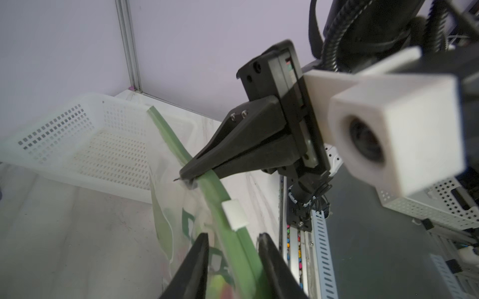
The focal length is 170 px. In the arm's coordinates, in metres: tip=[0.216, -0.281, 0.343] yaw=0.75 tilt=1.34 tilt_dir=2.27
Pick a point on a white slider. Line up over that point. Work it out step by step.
White slider: at (234, 214)
Where the gripper would land: (236, 242)
Offset right in the image ~ -0.005 m
Offset up in the image ~ 0.003 m
Image right, in the arm's axes = (cos(yaw), sin(yaw)) = (cos(0.75), sin(0.75)) = (0.732, 0.682)
Image up, in the arm's axes = (-sin(yaw), cos(yaw)) = (-0.682, 0.732)
Move = offset right * image right + offset up * image up = -0.005 * (0.732, 0.682) + 0.003 * (-0.682, 0.732) = (-0.006, -0.001) m
Goal = tip + move = (0.216, -0.281) + (-0.006, -0.001) = (0.210, -0.282) m
Length of the move = sqrt((-0.006)**2 + (-0.001)**2) = 0.006 m
Lined up already (within 0.02 m)? 0.006 < 0.02, so yes
